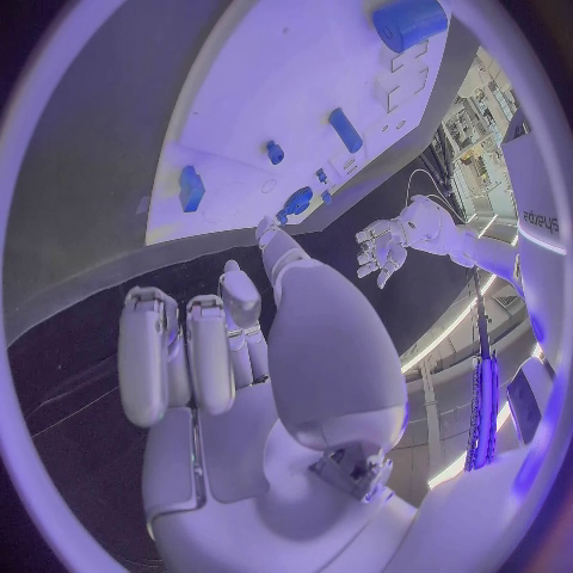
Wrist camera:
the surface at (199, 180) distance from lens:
11 cm
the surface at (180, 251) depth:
21 cm
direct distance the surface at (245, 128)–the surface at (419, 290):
147 cm
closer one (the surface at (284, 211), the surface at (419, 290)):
the surface at (284, 211)
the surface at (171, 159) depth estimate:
9 cm
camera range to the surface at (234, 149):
11 cm
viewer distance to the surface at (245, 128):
9 cm
